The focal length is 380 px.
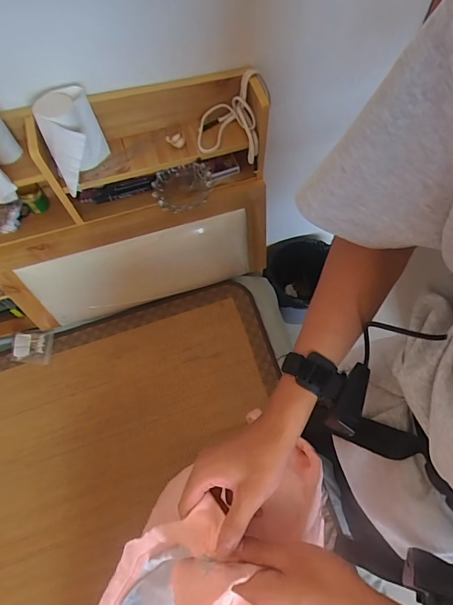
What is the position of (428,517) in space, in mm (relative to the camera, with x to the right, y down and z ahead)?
(196, 209, 369)

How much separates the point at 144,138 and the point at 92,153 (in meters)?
0.114

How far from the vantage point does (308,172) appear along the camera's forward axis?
113.2 centimetres

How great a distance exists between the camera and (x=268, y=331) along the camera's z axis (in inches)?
40.95

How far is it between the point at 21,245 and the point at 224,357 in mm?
545

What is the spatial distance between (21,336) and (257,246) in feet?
2.205

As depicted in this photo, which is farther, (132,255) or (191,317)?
(191,317)

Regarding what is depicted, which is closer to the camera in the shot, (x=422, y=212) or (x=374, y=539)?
(x=422, y=212)

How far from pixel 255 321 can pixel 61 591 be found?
75.1cm

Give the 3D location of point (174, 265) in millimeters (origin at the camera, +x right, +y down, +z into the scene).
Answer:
(-133, -95, 981)

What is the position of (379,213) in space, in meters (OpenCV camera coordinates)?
(0.129, -0.075, 0.320)

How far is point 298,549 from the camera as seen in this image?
13.13 inches

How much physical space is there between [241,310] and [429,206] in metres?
0.776

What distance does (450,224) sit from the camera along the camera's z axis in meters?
0.281

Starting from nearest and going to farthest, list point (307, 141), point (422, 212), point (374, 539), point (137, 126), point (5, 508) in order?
point (422, 212), point (374, 539), point (137, 126), point (5, 508), point (307, 141)

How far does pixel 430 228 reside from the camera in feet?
1.011

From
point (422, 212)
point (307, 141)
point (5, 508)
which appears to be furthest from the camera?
point (307, 141)

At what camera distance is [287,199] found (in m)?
1.214

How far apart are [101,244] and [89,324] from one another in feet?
0.932

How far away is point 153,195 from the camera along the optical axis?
0.820 meters

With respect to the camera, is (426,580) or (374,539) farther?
(374,539)

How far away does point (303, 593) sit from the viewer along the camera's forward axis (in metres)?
0.309

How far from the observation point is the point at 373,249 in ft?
1.222
